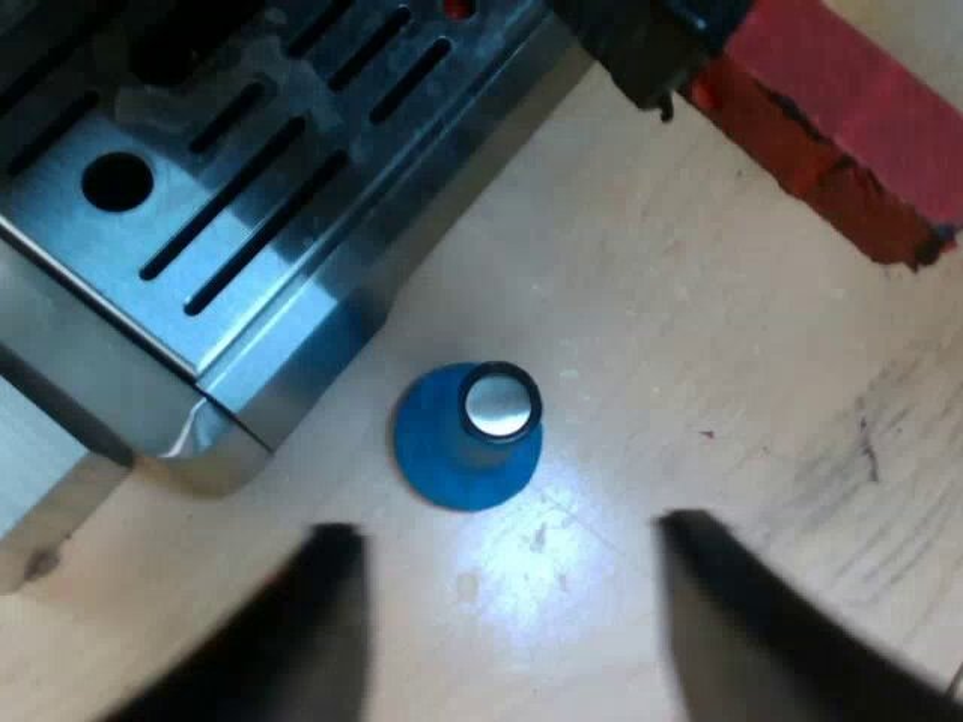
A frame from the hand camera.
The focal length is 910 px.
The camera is 311 mm above the table.
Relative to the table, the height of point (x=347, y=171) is 55 mm.
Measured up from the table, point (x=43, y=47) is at 56 mm.
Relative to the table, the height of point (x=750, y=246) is 0 mm.
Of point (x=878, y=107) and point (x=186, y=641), point (x=186, y=641) is lower.
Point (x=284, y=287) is 54 mm above the table.
